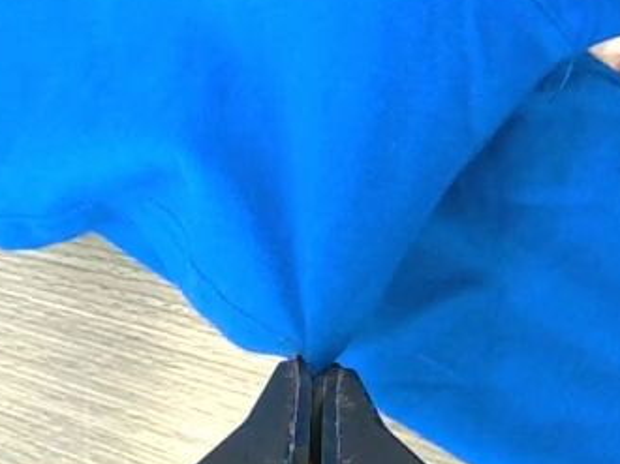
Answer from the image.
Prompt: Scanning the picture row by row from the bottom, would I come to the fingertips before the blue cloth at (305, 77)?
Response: Yes

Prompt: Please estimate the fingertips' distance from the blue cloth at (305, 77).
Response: About 2.6 inches

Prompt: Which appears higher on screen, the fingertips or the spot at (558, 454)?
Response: The fingertips

